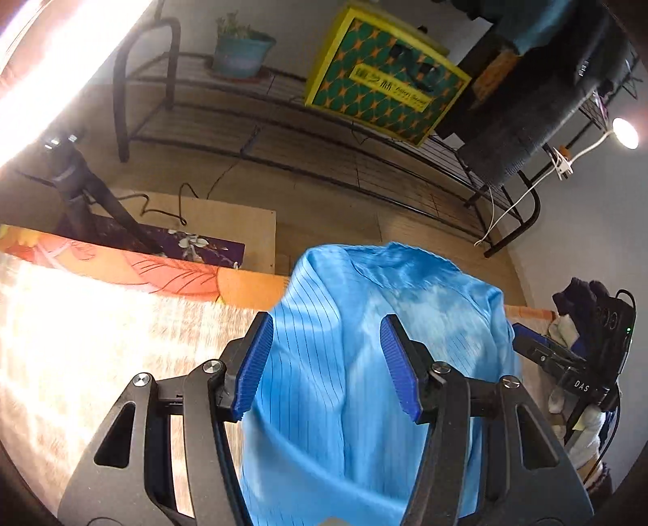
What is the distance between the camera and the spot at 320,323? Depth: 0.139m.
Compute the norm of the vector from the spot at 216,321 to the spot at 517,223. It's about 1.576m.
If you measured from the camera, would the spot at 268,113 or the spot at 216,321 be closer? It looks like the spot at 216,321 is nearer.
